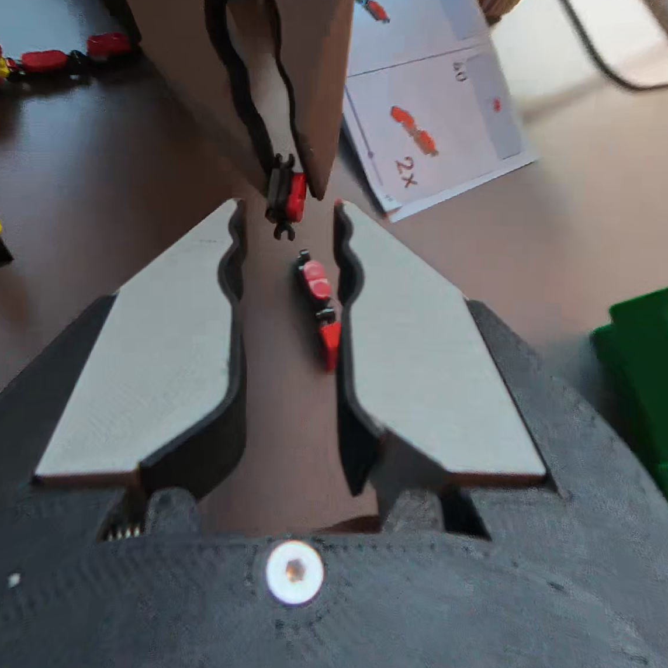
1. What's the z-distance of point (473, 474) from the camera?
That's 7.0 cm.
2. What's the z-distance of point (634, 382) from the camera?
That's 20.6 cm.
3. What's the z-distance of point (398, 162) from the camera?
That's 21.1 cm.
